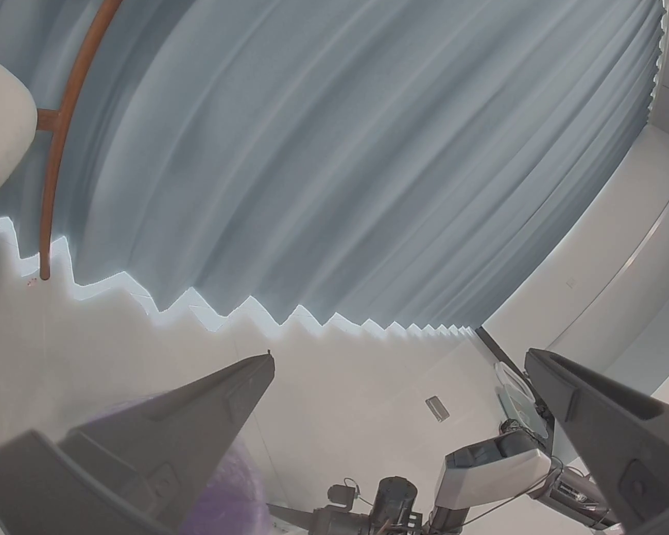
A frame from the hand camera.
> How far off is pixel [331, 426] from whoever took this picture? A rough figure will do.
74 cm
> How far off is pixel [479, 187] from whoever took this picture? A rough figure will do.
85 cm
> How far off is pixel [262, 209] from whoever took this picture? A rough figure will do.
62 cm
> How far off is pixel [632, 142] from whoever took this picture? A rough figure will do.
123 cm
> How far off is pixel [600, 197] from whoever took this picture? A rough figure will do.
159 cm
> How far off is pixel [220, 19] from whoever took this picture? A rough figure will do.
30 cm
